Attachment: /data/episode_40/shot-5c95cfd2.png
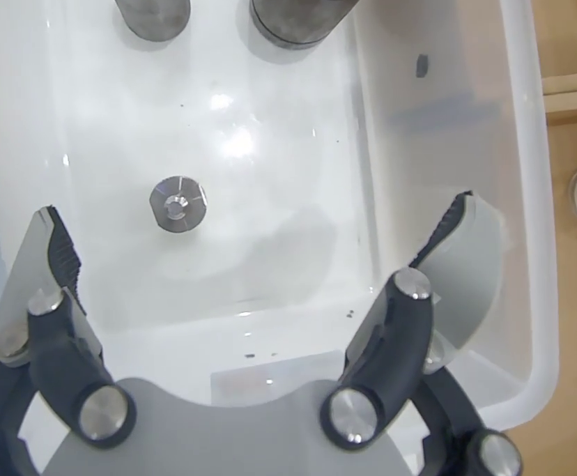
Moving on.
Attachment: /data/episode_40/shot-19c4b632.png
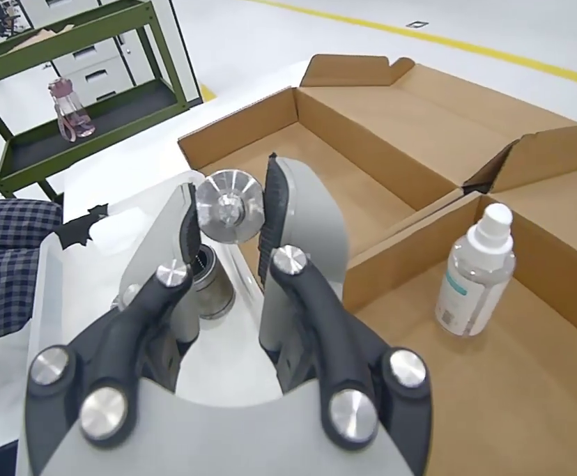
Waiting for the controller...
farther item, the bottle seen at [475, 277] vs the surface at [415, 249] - the surface at [415, 249]
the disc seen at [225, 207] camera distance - 120 mm
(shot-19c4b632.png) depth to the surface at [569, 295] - 291 mm
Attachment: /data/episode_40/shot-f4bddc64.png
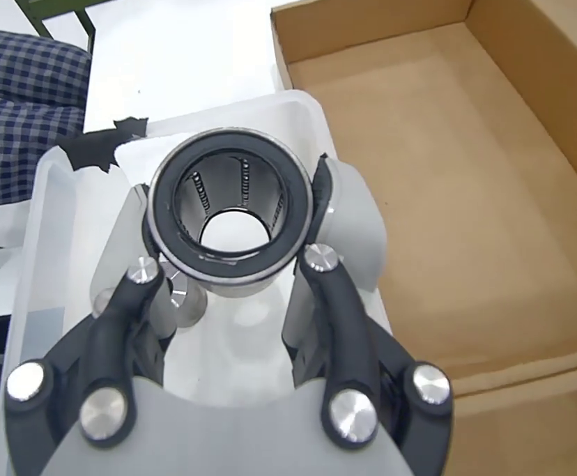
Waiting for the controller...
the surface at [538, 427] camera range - 225 mm
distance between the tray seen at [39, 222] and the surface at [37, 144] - 351 mm
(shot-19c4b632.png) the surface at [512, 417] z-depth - 273 mm
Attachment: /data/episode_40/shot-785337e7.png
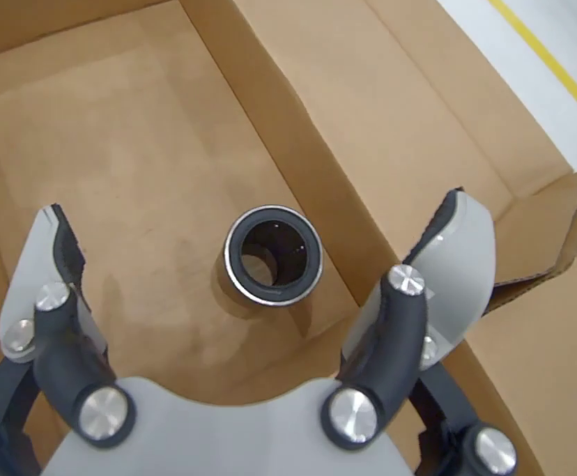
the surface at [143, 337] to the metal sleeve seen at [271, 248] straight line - 100 mm
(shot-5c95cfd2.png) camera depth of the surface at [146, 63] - 162 mm
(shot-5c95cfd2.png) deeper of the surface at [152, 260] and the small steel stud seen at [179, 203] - the surface at [152, 260]
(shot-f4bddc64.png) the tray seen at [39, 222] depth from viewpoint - 193 mm
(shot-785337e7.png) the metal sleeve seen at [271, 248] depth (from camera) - 219 mm
